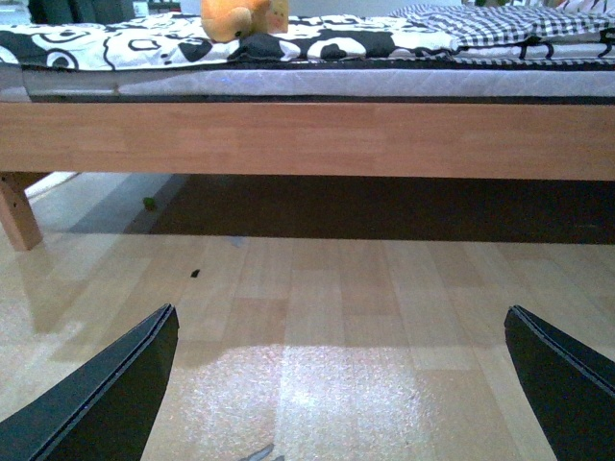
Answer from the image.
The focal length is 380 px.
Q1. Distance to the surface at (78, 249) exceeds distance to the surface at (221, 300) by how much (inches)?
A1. I'd say 7.4 inches.

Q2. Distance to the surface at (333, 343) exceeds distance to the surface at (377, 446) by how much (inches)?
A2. I'd say 8.1 inches.

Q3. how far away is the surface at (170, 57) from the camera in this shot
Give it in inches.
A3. About 32.6 inches.

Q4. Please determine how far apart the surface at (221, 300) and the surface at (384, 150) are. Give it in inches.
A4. About 20.4 inches apart.

